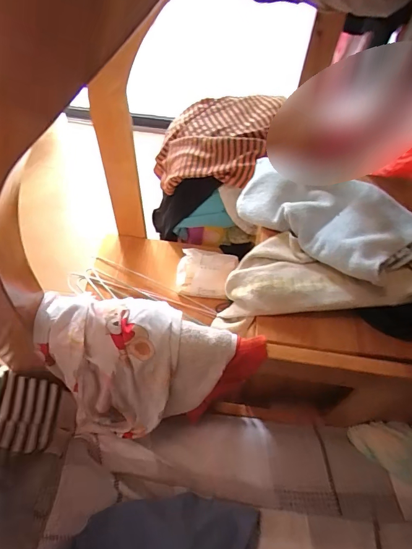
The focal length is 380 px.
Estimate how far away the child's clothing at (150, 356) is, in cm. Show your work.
Endpoints: (33, 342), (265, 358)
Actual size ≈ 33.4 cm
Apparent size = √((265 - 33)² + (358 - 342)²) = 233 px
Distance = focal length × actual size / apparent size = 380 × 33.4 / 233 = 54.5 cm
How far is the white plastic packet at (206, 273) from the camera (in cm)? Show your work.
Endpoints: (180, 259), (234, 269)
Actual size ≈ 12.7 cm
Apparent size = √((234 - 180)² + (269 - 259)²) = 55 px
Distance = focal length × actual size / apparent size = 380 × 12.7 / 55 = 87.7 cm
